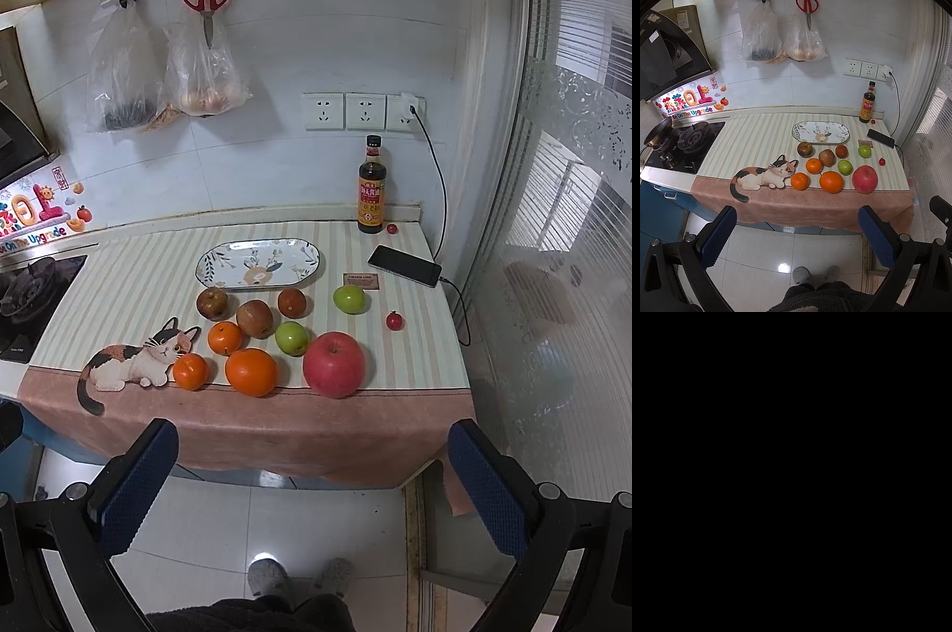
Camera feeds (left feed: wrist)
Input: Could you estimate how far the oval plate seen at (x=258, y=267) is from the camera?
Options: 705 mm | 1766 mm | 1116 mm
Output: 705 mm
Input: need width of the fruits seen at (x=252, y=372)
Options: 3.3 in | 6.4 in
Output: 3.3 in
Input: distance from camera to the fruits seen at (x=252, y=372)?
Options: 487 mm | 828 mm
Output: 487 mm
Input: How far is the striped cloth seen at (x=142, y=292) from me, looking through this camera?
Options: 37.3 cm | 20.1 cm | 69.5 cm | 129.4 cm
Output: 69.5 cm
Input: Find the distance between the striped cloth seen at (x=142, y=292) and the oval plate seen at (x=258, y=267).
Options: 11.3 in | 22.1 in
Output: 11.3 in
